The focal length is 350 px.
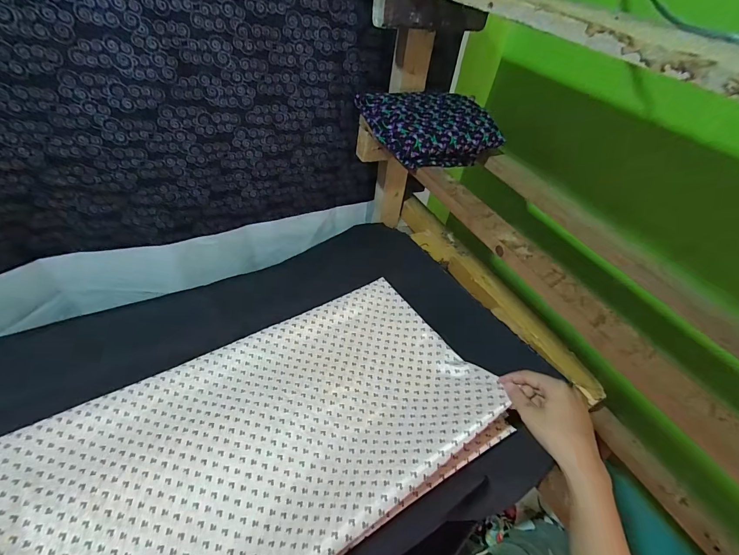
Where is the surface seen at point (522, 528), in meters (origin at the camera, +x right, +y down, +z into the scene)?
(0.266, 0.436, 0.603)

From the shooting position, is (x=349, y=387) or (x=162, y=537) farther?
(x=349, y=387)

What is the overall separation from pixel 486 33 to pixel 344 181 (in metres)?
0.440

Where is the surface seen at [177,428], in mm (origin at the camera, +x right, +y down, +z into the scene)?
(-239, 189, 432)

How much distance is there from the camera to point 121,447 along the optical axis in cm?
41.0

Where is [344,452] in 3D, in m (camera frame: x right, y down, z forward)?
(-0.031, 0.215, 0.425)

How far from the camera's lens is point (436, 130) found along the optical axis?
0.538 metres

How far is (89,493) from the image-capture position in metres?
0.372

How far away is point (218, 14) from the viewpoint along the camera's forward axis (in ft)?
1.640

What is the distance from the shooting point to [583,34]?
30.2 centimetres

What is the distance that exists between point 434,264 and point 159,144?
53.4 centimetres

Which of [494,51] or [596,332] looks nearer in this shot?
[596,332]

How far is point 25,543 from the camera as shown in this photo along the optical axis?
33.6 cm

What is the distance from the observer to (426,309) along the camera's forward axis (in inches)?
25.95

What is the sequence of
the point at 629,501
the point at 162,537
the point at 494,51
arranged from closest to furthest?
the point at 162,537 → the point at 629,501 → the point at 494,51

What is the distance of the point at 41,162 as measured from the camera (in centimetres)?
52.6

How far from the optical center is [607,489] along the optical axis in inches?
12.96

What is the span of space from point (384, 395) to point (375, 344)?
9.0 cm

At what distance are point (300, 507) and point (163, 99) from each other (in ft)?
1.959

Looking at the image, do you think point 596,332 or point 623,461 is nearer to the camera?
point 596,332

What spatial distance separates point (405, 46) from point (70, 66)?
0.486 metres

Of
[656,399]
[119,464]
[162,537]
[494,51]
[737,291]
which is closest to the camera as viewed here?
[656,399]

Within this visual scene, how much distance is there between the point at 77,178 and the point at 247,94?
307 mm
